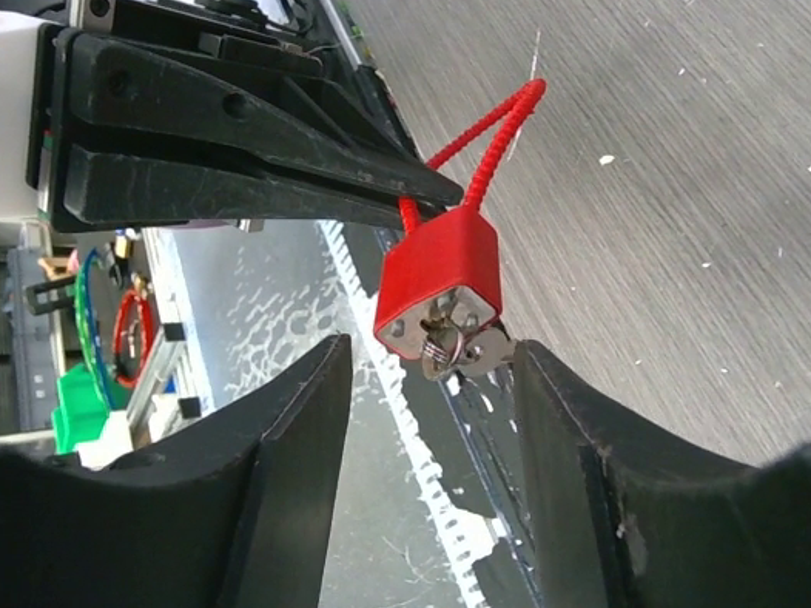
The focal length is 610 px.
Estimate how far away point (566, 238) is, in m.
0.347
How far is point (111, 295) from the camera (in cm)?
118.7
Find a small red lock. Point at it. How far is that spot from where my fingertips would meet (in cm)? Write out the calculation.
Where the fingertips would meet: pixel (431, 349), depth ~ 14.9 cm
Small red lock: pixel (443, 269), depth ~ 15.0 cm
Ahead = object depth - fingertip depth = 15.0 - 14.9 = 0.1 cm
Right of the fingertips ~ 0.3 cm
Down from the fingertips ~ -2.0 cm
Distance = sqrt(ahead**2 + right**2 + down**2) = sqrt(0.1**2 + 0.3**2 + (-2.0)**2) = 2.0 cm
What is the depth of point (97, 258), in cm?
126.2
